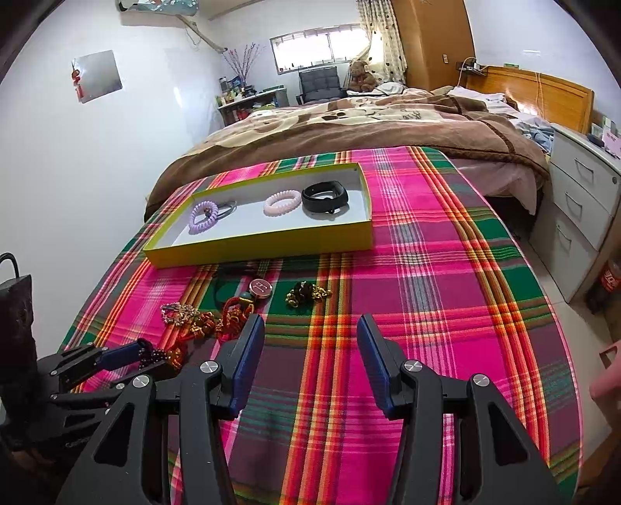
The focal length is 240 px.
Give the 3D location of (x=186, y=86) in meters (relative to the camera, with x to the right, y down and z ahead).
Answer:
(-1.209, -1.735, 1.665)

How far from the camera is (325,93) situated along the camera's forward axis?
219.0 centimetres

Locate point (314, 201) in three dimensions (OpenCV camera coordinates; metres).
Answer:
(0.006, -0.070, 0.273)

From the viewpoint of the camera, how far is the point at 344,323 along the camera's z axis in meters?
0.17

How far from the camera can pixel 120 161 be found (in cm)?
114.3

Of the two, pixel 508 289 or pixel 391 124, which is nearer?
pixel 508 289

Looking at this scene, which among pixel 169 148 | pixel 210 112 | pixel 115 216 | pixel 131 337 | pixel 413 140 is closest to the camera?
pixel 131 337

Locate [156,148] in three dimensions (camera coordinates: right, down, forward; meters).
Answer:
(-1.209, -0.889, 1.464)

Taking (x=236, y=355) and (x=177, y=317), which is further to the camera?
(x=177, y=317)

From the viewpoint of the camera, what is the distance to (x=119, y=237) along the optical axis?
120.2cm

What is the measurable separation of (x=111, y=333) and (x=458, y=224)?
0.42 m

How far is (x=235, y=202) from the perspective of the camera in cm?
35.5

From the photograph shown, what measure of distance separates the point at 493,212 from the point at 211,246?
0.33m

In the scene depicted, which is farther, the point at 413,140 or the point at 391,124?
the point at 391,124

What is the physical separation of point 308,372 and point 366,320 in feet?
0.22

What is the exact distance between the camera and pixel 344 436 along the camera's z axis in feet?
0.36

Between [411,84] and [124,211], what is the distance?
2.94m

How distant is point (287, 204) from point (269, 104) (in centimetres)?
259.0

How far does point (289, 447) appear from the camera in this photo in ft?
0.36

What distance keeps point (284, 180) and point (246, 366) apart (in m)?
0.30

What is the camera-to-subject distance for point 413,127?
0.71 metres

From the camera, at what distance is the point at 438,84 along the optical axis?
57.63 inches

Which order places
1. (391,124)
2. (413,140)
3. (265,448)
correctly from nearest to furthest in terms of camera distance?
(265,448) < (413,140) < (391,124)
